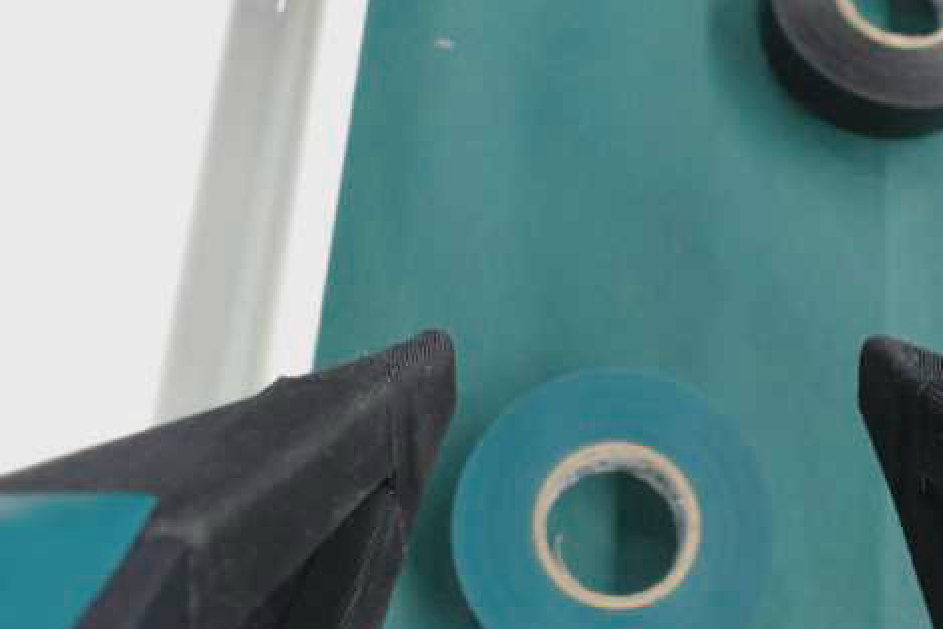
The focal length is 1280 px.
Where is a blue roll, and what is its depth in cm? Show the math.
Pixel: (592, 423)
Opposite edges: (453, 532), (769, 532)
Size in pixels = 769 - 453 = 316 px
Real size: about 7.0 cm
Depth = focal length * real size / size in pixels = 1280 * 7.0 / 316 = 28.4 cm
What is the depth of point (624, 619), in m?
0.277
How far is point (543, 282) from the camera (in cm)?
31.8
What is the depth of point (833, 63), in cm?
32.9
